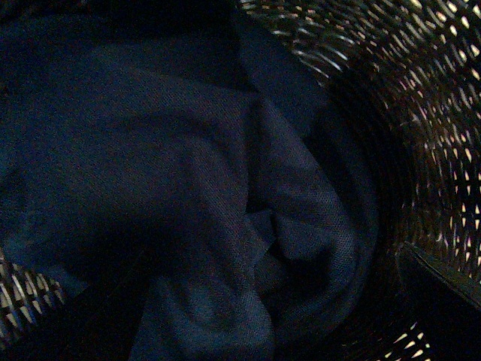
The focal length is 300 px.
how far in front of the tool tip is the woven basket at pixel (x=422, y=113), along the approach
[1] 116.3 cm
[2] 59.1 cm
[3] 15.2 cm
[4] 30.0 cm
3

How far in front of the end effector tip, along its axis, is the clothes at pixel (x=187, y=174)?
2.7 cm.

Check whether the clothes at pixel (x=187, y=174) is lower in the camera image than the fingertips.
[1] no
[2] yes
1

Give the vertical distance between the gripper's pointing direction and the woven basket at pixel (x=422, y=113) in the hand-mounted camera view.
Up: 0.2 cm.

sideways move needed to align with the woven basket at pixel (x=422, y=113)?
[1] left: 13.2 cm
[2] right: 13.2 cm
2

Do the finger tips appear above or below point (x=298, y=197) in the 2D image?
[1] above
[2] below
2

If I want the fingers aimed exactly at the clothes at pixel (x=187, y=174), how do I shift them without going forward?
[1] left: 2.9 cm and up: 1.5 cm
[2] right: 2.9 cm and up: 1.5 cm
1

